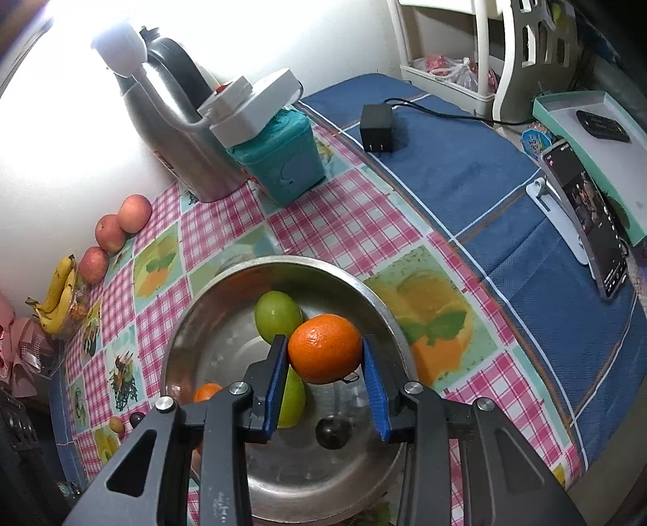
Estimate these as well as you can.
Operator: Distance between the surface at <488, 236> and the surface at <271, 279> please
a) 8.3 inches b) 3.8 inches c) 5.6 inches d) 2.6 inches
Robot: a
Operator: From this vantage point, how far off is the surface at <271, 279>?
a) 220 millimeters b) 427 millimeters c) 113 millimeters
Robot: a
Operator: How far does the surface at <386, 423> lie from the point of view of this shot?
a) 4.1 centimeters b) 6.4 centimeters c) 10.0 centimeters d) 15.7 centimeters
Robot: b
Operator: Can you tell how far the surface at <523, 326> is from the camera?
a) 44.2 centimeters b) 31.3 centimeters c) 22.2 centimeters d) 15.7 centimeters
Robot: d
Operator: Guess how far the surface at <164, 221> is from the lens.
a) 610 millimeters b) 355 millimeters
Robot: b
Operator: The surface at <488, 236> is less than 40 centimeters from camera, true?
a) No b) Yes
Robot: b
